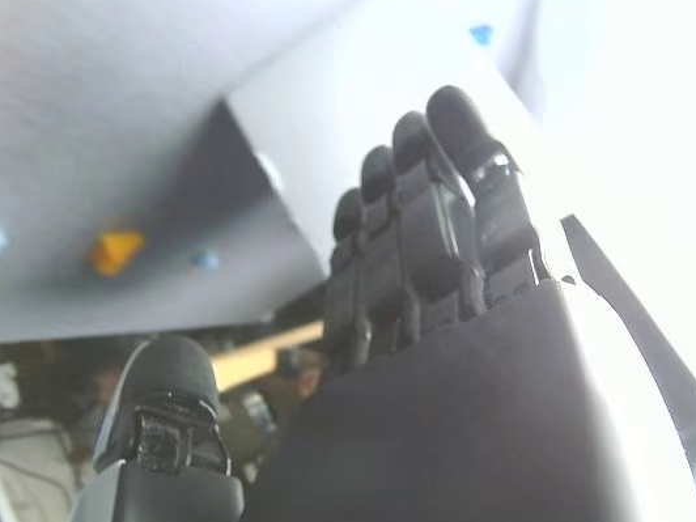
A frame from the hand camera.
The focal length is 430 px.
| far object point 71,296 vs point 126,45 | point 71,296 |
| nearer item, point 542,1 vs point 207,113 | point 207,113 |
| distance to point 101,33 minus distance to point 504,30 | -7 inches |
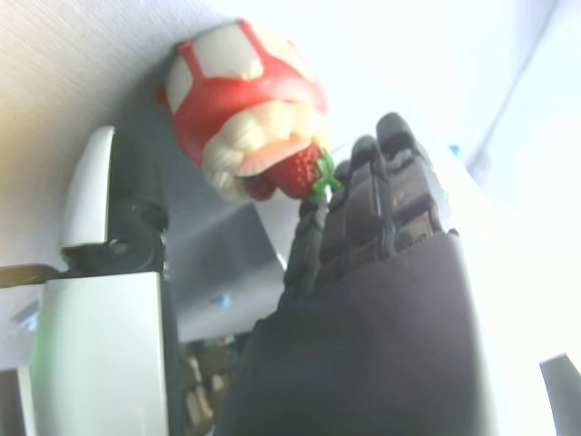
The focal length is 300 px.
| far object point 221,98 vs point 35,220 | point 35,220 |
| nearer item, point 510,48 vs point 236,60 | point 236,60 |
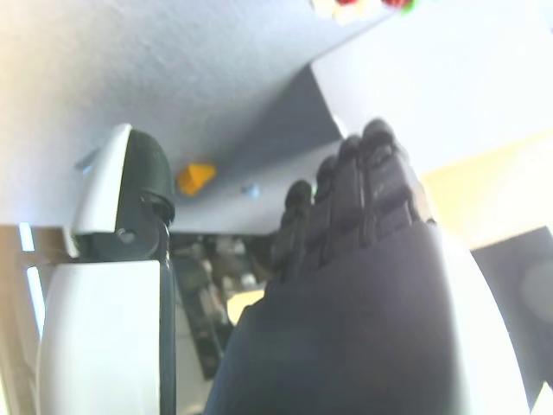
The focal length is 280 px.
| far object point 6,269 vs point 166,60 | point 6,269 |
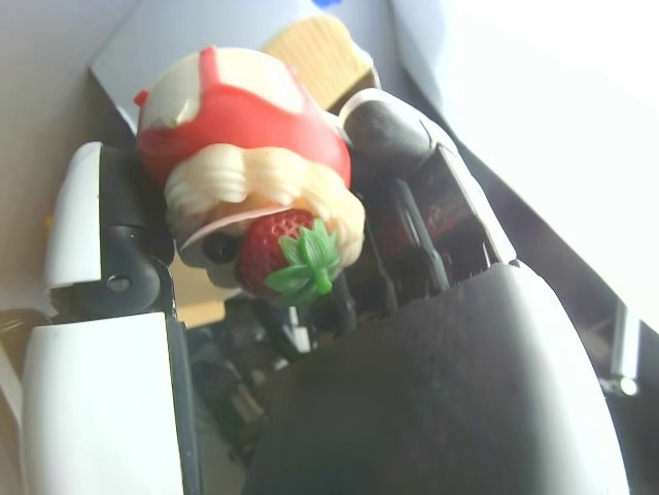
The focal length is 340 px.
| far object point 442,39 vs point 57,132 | point 442,39 |
